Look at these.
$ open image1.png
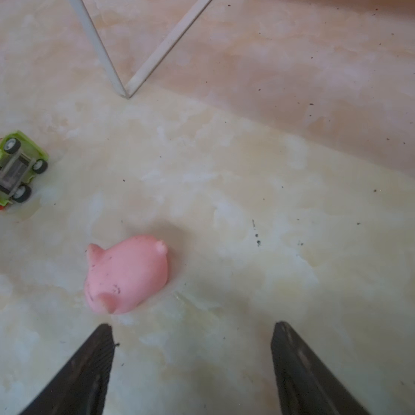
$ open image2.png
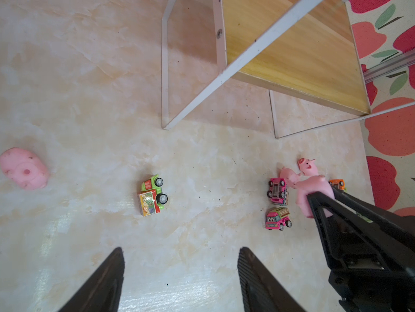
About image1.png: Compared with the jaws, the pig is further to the left in the image.
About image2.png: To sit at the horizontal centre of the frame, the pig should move left.
